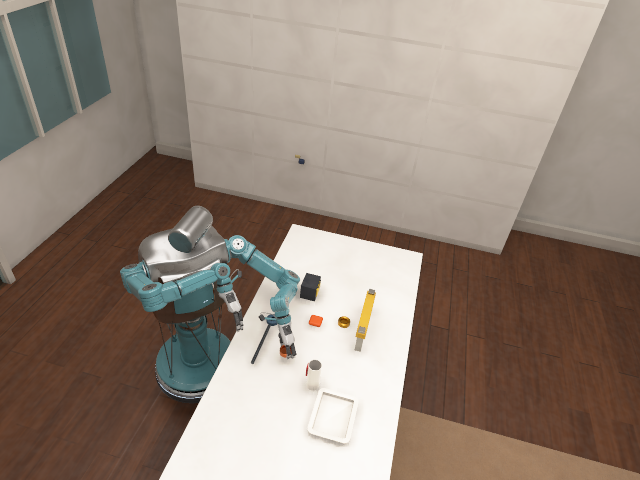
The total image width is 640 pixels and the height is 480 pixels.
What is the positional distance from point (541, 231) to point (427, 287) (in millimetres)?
1434

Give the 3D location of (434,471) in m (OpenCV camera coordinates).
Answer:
(0.631, 1.276, 2.613)

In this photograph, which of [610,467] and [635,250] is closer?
[610,467]

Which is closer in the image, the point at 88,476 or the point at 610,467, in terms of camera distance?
the point at 88,476

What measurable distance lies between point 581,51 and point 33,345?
13.184ft

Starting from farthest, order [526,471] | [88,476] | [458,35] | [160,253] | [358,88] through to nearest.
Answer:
[358,88] > [458,35] > [526,471] > [88,476] > [160,253]

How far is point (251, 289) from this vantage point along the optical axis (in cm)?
360.2

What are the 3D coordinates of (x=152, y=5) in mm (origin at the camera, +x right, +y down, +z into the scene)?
(-1489, -2085, 4216)

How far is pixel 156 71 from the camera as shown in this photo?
460.4cm

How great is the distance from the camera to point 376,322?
2341 mm

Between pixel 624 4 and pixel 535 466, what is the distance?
314.5 centimetres

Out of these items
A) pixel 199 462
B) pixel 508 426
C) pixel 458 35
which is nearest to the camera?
pixel 199 462

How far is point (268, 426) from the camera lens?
1.878 metres

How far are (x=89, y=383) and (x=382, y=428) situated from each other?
1.925m

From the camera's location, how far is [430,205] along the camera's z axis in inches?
159.28

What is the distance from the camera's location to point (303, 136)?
12.992ft

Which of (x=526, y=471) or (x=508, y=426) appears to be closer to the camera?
(x=526, y=471)

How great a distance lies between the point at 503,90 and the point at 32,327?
11.838 ft

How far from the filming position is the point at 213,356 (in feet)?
9.149

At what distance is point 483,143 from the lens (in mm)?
3599

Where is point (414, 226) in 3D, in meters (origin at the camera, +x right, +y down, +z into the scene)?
(0.841, -0.120, 4.218)

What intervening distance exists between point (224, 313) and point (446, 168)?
2.063 metres

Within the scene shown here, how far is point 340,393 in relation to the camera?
1.994 metres
